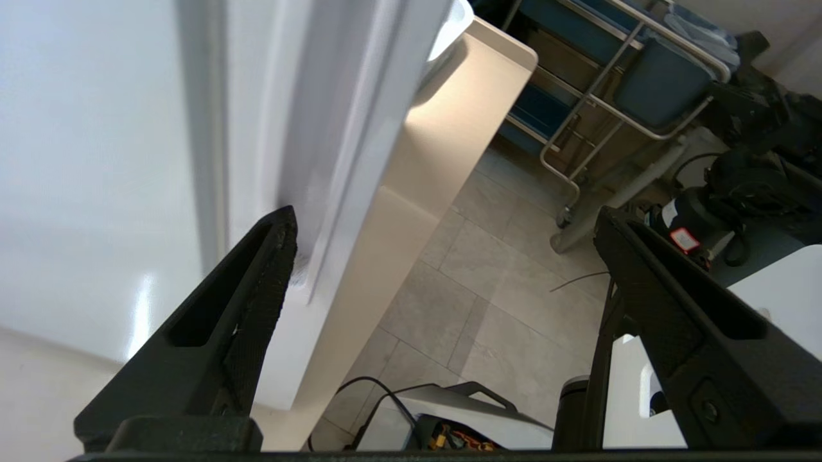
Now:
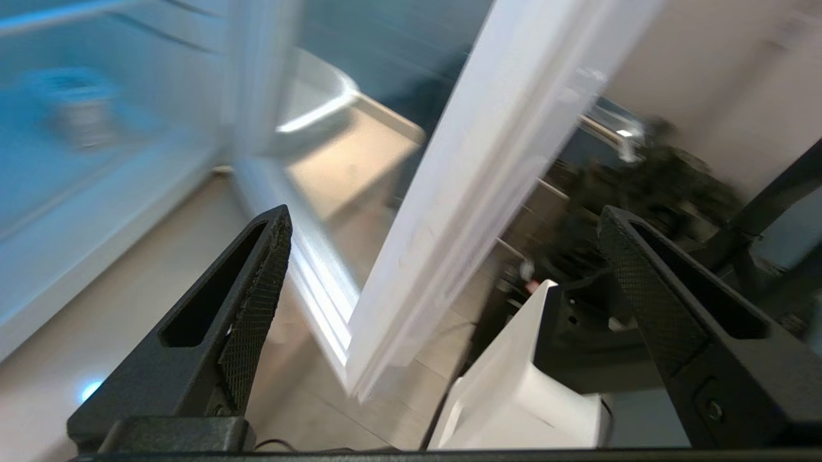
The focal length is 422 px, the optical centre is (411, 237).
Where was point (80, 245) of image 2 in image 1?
hidden
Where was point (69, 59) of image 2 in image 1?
out of view
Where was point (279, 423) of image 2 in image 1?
[358, 358]
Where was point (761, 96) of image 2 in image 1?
out of view
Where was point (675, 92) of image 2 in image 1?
out of view
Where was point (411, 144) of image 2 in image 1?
[529, 71]
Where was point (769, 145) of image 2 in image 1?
out of view
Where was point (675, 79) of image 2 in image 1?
out of view
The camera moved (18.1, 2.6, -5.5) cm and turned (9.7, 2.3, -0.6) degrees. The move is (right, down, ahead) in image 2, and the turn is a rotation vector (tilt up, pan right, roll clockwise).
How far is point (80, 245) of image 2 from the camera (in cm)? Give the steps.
In image 1: hidden, so can't triangulate
Depth by eye ≈ 38.4 cm
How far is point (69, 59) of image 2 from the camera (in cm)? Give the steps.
In image 1: out of view, so can't triangulate
Depth by eye ≈ 49.0 cm
